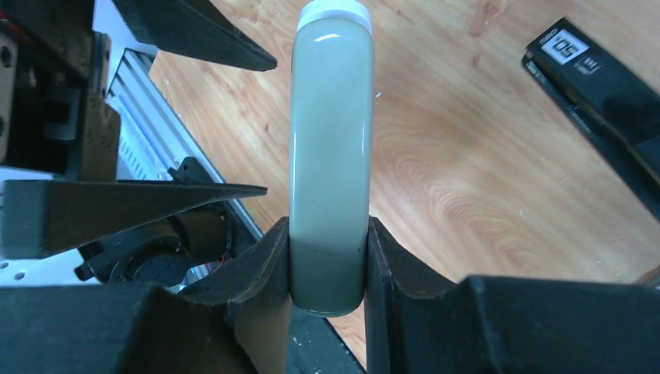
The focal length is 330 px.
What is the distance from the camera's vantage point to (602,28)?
0.685ft

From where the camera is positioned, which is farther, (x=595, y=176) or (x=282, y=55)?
(x=282, y=55)

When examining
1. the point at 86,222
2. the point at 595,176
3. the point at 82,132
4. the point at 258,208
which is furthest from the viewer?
the point at 258,208

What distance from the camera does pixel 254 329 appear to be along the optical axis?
0.221 ft

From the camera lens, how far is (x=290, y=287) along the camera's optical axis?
0.388ft

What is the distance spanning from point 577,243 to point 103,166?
0.934 feet

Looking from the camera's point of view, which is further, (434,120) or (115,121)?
(434,120)

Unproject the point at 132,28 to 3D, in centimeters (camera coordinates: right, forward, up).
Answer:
(-9.8, 16.8, 7.9)

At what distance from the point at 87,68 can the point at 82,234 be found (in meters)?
0.069

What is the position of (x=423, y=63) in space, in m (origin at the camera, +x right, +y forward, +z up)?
(0.078, 0.268, 0.098)

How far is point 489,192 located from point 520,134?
4.6 centimetres

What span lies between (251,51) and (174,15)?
0.134ft

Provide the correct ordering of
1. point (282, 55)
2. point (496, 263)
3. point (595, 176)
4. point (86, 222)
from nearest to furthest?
point (86, 222) < point (595, 176) < point (496, 263) < point (282, 55)

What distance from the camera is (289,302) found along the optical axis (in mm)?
115

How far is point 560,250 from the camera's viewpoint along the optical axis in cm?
22.7

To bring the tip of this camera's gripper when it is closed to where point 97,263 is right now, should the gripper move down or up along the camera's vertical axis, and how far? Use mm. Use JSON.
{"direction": "down", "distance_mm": 42}

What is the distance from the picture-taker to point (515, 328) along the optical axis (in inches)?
1.21

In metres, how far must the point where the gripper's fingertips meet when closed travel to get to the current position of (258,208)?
0.231

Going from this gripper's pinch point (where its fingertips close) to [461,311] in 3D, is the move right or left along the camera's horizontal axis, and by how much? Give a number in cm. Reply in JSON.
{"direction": "right", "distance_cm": 2.1}

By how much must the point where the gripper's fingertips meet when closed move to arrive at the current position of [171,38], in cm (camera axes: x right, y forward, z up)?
(-7.4, 2.1, 9.3)

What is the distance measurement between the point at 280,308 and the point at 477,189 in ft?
0.667

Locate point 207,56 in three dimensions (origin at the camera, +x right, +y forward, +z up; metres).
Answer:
(-0.067, 0.187, 0.072)

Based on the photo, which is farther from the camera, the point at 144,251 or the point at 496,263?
the point at 144,251

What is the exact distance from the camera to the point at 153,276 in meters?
0.287

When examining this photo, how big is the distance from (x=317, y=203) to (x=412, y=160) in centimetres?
18.2

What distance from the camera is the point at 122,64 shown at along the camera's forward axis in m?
0.490

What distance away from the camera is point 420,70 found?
269 millimetres
